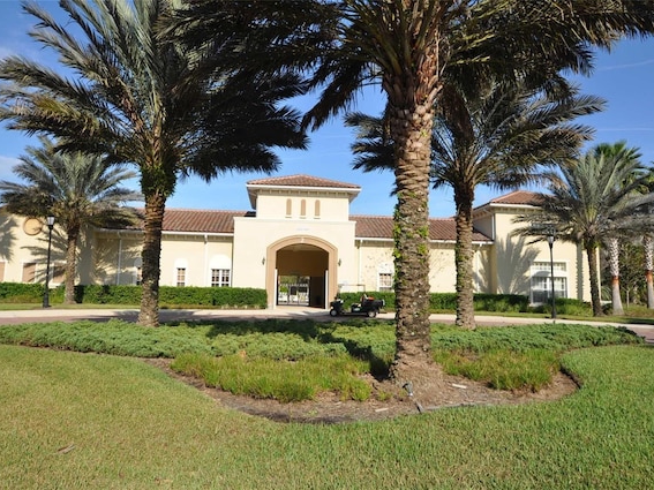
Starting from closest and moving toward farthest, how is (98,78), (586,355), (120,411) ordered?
(120,411), (586,355), (98,78)

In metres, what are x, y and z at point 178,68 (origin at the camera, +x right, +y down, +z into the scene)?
(-3.72, -4.40, 11.56)

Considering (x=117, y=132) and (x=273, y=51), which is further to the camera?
(x=117, y=132)

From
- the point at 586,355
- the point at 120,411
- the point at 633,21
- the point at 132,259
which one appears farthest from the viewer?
the point at 132,259

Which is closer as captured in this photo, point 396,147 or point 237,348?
point 396,147

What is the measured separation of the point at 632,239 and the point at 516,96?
18.4 meters

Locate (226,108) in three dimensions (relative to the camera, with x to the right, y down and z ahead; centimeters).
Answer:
(-255, -345, 1177)

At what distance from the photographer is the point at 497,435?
427cm

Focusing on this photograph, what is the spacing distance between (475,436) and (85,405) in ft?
13.2

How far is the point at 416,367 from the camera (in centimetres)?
656

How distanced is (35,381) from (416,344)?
16.4 feet

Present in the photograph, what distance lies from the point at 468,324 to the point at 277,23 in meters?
9.75

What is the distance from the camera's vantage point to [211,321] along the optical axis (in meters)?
14.3

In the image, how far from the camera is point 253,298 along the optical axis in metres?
27.0

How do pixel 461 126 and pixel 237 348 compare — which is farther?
pixel 461 126

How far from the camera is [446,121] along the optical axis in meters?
13.1

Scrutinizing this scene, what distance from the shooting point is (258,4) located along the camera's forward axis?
283 inches

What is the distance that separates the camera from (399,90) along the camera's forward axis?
7.18 metres

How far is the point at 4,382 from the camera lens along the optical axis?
18.0 feet

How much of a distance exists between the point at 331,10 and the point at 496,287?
27.3 m

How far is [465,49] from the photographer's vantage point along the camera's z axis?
7.98 meters

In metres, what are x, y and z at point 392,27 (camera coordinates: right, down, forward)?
(0.96, -3.19, 6.82)

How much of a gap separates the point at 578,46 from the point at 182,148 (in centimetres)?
946
